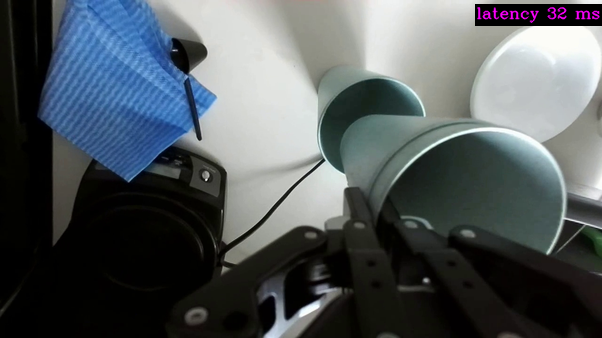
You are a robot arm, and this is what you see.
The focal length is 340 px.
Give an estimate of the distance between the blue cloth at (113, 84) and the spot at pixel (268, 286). 336 millimetres.
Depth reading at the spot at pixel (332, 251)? 121 millimetres.
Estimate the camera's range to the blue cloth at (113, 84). 352 millimetres.
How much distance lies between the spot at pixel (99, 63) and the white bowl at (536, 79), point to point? 468 millimetres.
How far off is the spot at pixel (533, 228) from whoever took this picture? 172 millimetres.
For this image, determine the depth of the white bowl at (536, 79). 392 millimetres.
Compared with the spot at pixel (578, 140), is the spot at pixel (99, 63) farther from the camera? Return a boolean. False
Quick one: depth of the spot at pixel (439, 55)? 382 millimetres.
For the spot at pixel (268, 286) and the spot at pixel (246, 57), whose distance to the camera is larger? The spot at pixel (246, 57).
